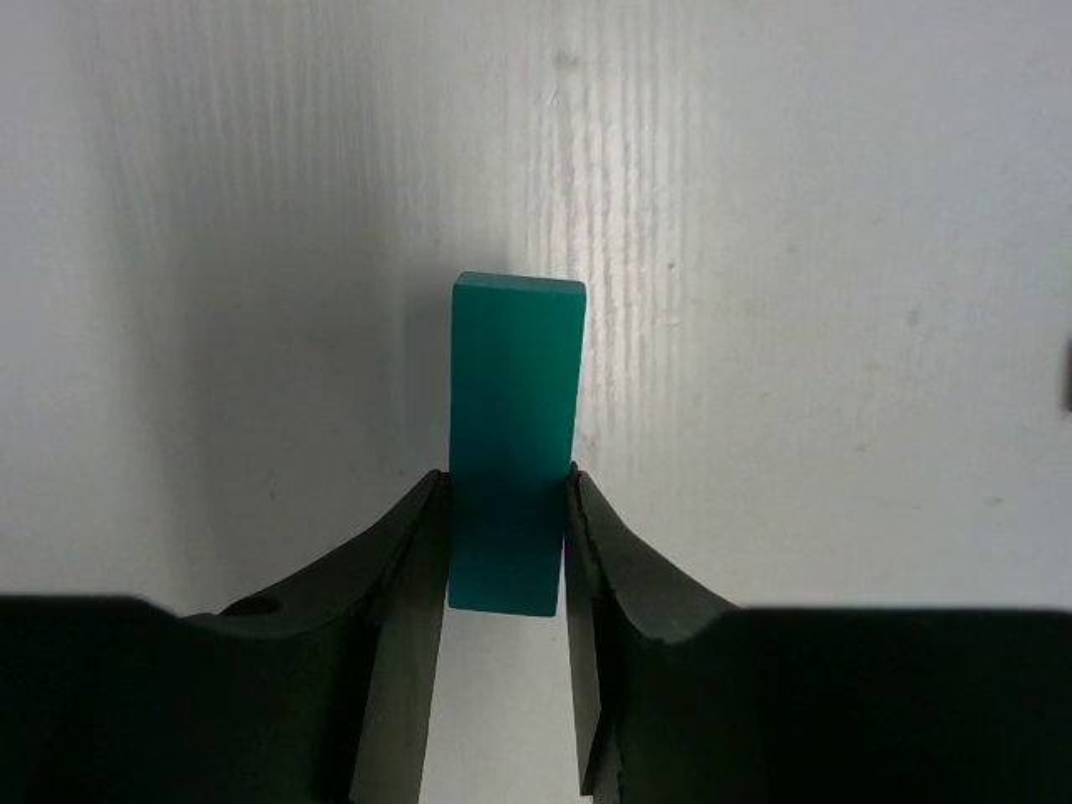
Prompt: How much jaw opening does the teal rectangular block require? (Unit: meters) Tell me briefly.
Response: Looks like 0.025 metres.

Prompt: real length of the teal rectangular block? (Unit: meters) Tell me briefly.
Response: 0.074 metres end to end.

